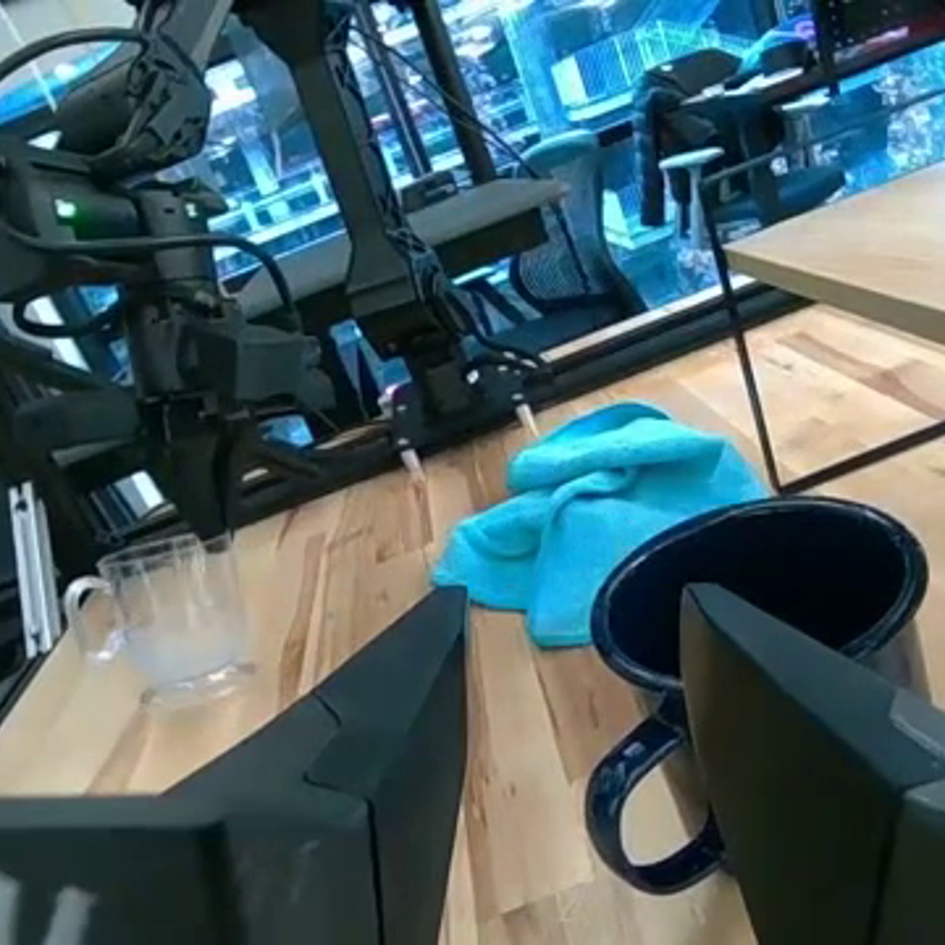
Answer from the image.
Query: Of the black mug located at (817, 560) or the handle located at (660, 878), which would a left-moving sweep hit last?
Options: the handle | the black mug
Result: the handle
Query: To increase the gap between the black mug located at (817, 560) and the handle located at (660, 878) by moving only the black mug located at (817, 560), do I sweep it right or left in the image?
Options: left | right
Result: right
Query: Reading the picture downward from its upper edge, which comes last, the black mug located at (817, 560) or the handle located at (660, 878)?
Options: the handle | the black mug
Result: the handle
